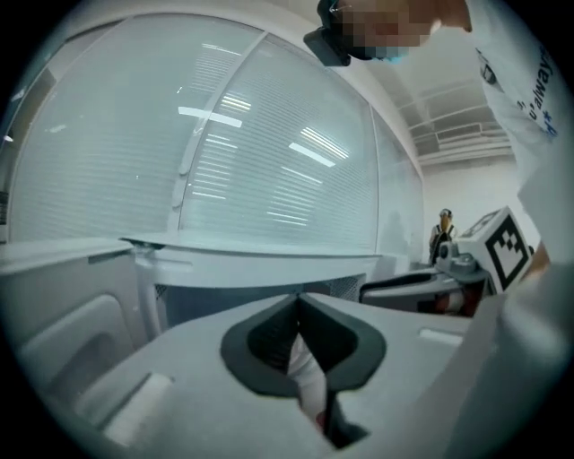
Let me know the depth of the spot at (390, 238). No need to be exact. Roughly 108 cm.
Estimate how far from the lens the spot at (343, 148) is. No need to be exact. That's 75 cm.
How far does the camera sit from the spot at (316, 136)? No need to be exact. 63 cm or so.
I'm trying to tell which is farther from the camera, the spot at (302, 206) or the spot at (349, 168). It would be the spot at (349, 168).
